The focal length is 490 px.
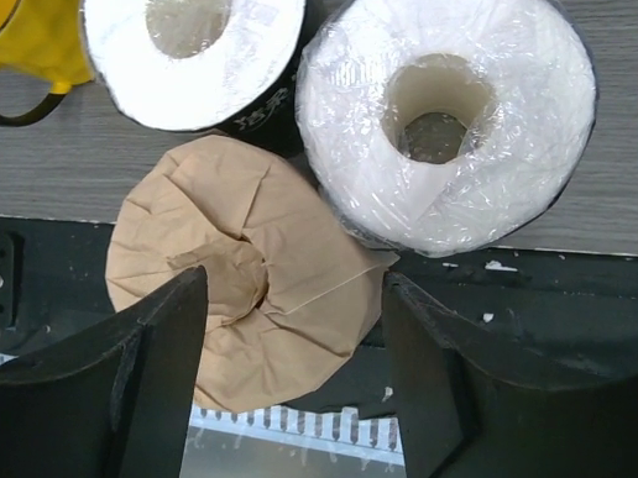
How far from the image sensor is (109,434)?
0.08 m

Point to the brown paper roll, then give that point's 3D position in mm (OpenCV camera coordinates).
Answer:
[240, 245], at (-30, 2, 182)

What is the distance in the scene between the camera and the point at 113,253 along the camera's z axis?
0.20 metres

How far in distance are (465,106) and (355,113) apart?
48 mm

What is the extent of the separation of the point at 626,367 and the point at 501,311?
0.215 feet

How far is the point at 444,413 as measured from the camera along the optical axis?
0.301 feet

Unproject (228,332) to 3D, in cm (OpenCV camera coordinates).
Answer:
(-3.4, 3.5, 18.2)

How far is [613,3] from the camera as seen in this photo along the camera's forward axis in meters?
0.25

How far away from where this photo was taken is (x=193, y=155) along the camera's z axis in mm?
182

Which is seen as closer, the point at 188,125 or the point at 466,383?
the point at 466,383

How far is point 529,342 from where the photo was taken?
0.26m

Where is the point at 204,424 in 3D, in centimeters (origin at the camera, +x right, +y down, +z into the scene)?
(-7.4, 12.0, 31.3)

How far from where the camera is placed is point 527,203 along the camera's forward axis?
0.16 m

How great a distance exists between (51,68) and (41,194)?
0.322 feet

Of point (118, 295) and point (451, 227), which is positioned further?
point (118, 295)

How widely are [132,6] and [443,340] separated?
0.18 m

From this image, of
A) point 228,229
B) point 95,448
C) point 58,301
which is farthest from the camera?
point 58,301

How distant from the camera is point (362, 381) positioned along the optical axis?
28.3 centimetres
